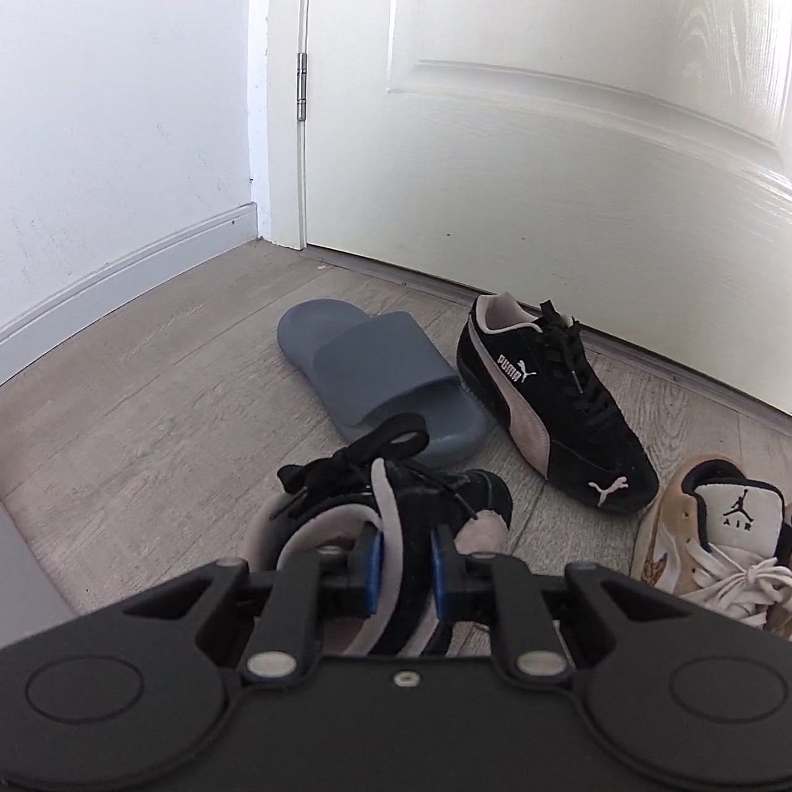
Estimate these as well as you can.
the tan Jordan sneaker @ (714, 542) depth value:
237 millimeters
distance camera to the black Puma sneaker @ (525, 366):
383 millimeters
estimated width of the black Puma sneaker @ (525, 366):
93 millimeters
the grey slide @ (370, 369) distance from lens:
376 millimeters
